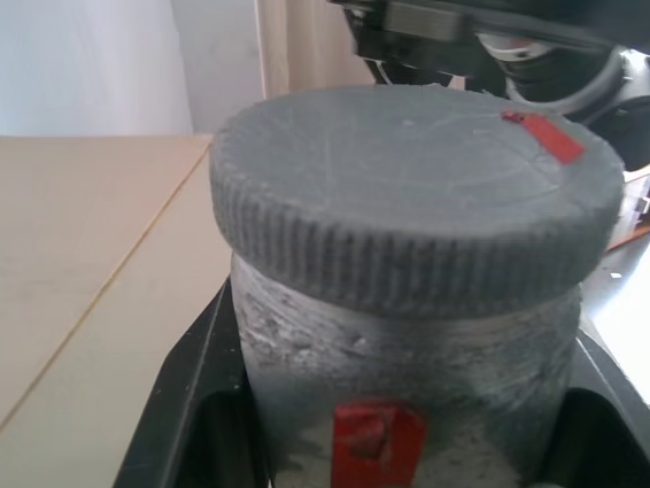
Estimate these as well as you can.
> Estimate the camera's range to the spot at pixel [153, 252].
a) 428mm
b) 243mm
a
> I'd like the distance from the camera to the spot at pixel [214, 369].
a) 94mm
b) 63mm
b
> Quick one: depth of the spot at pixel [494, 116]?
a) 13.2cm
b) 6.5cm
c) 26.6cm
b
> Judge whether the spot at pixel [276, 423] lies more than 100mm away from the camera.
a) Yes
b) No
b
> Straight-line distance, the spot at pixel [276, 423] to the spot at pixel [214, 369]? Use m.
0.011m
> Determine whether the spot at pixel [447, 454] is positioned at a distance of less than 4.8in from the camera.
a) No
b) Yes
b
